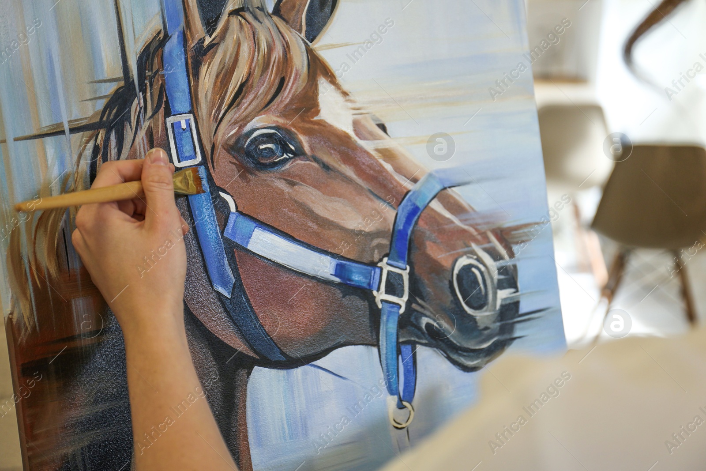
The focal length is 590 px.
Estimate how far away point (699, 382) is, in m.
1.095
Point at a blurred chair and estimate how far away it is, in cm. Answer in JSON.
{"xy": [577, 168], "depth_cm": 207.1}
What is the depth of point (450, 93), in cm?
189.1
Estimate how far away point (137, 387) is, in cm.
153.7
